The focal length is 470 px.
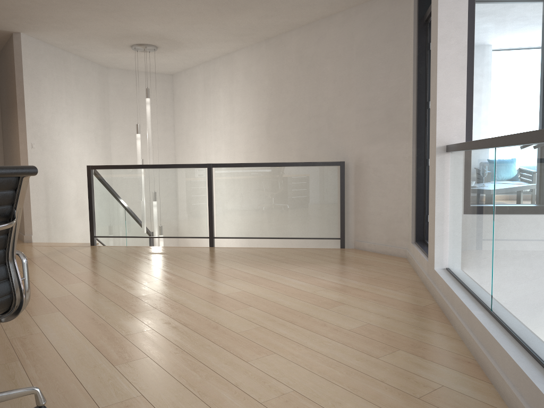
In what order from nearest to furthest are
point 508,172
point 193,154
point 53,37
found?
point 508,172 → point 53,37 → point 193,154

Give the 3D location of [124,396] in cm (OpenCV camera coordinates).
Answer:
(-63, 83, 202)

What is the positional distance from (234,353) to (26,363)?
41.1 inches

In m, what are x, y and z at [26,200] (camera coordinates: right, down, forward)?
(-3.22, -0.05, 6.18)

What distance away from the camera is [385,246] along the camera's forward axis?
503cm

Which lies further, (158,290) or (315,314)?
(158,290)

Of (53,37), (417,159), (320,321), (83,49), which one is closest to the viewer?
(320,321)

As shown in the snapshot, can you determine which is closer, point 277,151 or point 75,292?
point 75,292

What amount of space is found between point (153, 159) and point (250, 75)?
2.91 meters

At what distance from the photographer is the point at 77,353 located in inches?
98.2

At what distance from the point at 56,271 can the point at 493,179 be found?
12.7 ft

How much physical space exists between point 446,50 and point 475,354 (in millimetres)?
2070

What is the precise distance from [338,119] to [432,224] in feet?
7.62

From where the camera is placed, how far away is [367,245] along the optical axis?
17.2ft

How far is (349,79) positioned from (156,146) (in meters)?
4.65

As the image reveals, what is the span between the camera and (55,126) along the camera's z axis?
6.72 meters

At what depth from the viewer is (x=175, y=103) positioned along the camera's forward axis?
892 centimetres

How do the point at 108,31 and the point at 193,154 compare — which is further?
the point at 193,154

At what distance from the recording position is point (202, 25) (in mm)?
5796

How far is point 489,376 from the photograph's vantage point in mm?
2122

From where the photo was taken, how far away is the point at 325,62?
5617 millimetres

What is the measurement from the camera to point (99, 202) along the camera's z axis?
585 centimetres

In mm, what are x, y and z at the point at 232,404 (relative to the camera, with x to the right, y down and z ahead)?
(-163, 826, 1940)
